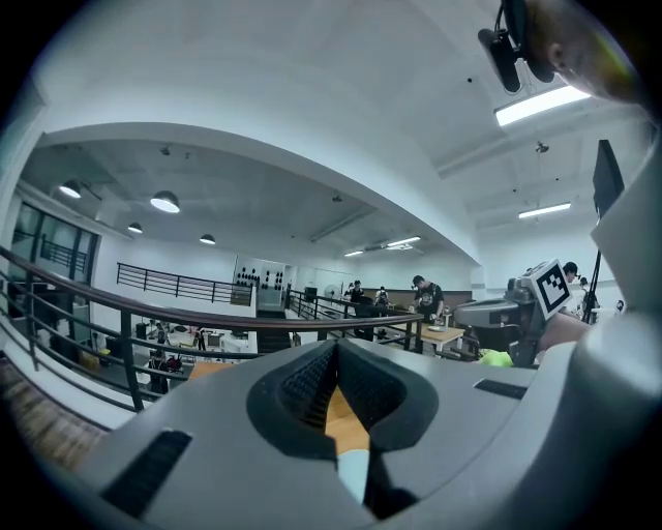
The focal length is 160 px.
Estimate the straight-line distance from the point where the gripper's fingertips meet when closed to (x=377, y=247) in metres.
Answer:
5.595

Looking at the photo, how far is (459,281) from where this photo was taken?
13.035 feet

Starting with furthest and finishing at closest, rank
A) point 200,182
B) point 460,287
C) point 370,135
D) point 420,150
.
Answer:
point 460,287, point 200,182, point 420,150, point 370,135

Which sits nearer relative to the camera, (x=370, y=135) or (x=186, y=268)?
(x=370, y=135)

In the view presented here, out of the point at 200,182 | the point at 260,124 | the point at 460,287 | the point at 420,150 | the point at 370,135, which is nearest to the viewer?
the point at 260,124

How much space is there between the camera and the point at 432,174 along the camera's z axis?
220.8 cm

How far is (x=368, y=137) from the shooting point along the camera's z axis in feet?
4.771

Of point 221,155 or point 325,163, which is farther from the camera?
point 221,155

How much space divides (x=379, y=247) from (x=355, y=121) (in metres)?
4.333

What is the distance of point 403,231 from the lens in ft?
16.092

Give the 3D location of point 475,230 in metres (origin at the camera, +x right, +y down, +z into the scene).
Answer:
(3.994, -0.930, 3.394)

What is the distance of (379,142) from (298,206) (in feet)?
9.651

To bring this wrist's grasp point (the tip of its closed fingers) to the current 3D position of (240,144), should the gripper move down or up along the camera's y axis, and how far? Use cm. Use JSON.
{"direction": "up", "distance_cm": 88.9}

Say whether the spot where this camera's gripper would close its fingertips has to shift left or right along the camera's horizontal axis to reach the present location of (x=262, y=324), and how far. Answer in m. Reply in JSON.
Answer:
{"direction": "left", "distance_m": 0.417}

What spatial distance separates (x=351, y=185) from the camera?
4.234 feet

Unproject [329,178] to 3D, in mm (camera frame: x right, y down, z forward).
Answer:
(-21, -717, 1217)

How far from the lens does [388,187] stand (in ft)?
4.801

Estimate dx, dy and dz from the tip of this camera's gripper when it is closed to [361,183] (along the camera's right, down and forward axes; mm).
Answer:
(250, -750, 1149)

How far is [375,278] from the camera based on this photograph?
6081mm

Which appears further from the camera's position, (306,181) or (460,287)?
(460,287)

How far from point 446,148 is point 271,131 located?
2658 mm

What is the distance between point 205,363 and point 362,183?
1.652m

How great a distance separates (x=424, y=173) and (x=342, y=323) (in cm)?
250.3

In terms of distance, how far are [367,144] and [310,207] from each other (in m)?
2.887

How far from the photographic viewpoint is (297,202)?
3.878m

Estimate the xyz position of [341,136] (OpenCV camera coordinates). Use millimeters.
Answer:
(95, -1212, 1237)

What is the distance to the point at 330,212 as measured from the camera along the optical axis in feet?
14.178
